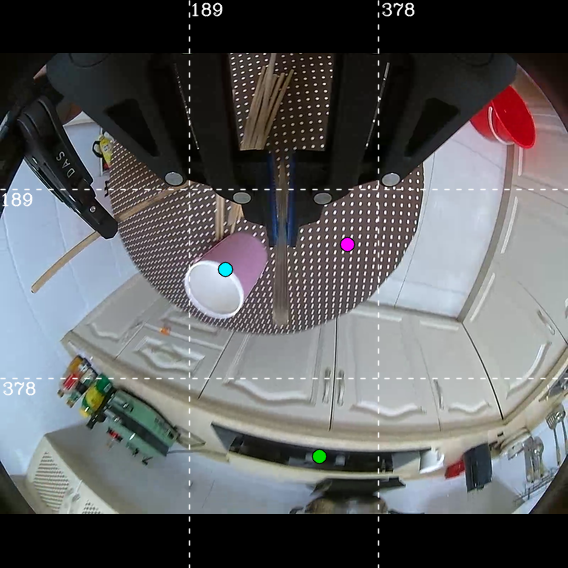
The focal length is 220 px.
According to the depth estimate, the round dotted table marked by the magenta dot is 30.1 centimetres from the camera.
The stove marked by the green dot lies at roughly 55.5 centimetres from the camera.
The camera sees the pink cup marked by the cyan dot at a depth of 23.7 centimetres.
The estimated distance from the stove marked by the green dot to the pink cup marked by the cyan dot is 65.9 centimetres.
